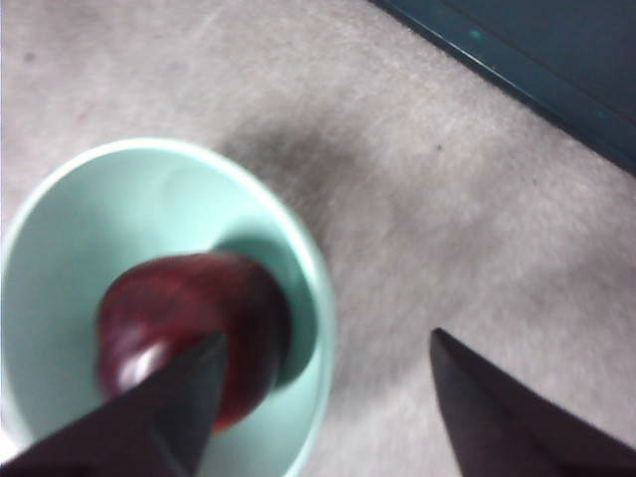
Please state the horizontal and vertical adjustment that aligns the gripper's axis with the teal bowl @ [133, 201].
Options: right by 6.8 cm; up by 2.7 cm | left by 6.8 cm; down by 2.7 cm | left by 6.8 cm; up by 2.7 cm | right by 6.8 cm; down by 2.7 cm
left by 6.8 cm; up by 2.7 cm
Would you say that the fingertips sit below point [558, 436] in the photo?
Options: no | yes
no
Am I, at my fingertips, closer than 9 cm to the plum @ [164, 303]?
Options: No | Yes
Yes
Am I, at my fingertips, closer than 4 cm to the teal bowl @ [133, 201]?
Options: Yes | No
No
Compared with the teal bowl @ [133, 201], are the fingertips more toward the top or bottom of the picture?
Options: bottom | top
bottom
